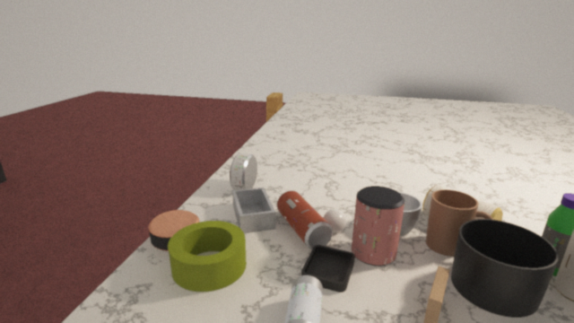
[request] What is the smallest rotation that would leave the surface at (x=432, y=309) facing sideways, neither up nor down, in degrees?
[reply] 0
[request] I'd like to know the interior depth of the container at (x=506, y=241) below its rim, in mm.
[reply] 77
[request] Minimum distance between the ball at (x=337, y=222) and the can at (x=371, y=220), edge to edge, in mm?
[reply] 30
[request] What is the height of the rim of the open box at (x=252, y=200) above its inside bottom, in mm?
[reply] 31
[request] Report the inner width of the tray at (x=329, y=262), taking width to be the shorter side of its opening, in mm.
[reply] 60
